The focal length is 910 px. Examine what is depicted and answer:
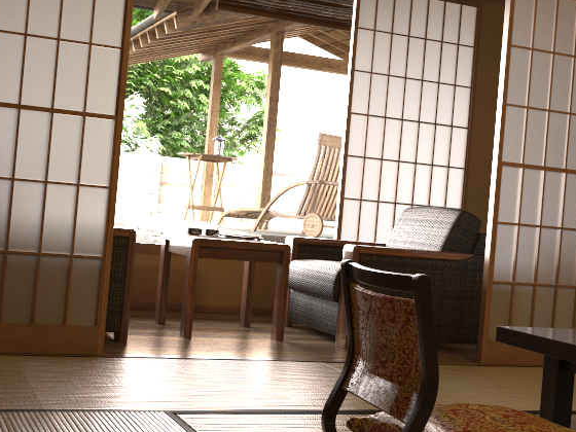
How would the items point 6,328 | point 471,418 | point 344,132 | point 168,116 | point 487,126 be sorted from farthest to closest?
point 168,116 > point 487,126 > point 344,132 > point 6,328 > point 471,418

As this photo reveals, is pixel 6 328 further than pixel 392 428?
Yes

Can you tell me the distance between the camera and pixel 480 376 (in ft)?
13.7

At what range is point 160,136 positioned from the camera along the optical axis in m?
18.6

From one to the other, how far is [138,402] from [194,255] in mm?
1585

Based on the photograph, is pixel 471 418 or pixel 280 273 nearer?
pixel 471 418

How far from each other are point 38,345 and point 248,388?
0.93 m

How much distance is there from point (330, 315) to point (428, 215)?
0.91 metres

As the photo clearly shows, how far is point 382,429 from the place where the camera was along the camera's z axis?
8.22 ft

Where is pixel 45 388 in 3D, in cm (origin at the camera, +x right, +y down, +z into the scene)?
(-82, 58, 306)

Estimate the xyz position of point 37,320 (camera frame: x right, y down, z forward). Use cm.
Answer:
(-175, 73, 631)

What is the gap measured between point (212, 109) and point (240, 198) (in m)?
2.08

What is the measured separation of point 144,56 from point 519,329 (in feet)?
24.7

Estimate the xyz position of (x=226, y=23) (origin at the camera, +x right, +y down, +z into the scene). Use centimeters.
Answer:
(-55, -171, 805)

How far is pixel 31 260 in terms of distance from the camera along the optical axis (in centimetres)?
628

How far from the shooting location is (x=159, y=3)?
7.16 meters

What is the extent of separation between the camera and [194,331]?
15.7 ft

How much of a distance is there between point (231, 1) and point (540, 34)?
3.38m

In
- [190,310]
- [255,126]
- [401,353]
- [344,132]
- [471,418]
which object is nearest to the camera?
[401,353]

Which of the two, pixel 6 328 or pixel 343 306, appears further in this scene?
pixel 343 306

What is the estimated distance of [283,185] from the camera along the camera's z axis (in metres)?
12.6

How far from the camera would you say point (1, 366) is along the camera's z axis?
11.0 ft

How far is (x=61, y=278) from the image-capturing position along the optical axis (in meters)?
6.30
